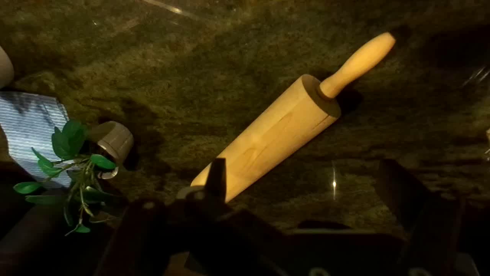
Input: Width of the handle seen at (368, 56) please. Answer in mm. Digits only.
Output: 21
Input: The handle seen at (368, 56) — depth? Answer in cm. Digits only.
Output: 26.7
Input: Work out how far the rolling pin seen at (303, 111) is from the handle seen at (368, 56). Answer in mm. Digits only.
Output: 80
